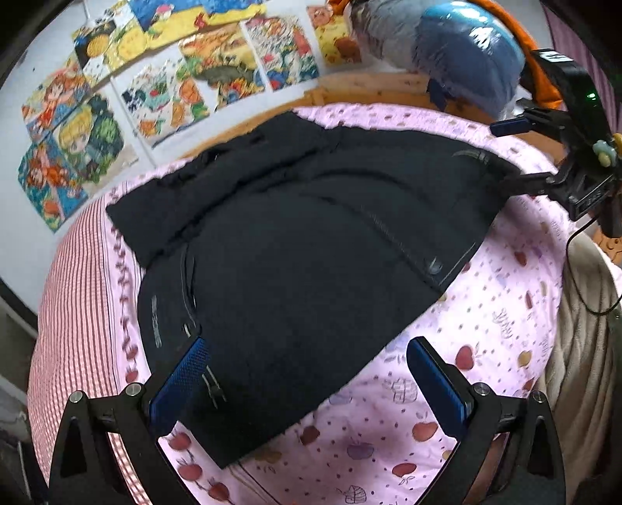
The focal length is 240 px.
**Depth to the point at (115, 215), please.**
Roughly 35.7 cm from the viewpoint.

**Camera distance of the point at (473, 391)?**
It's 6.1 cm away.

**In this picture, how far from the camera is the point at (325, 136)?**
Roughly 39.5 cm.

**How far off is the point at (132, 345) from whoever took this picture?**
Looks like 19.0 cm.

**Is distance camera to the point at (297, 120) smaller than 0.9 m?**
yes

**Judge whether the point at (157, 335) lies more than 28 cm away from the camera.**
no

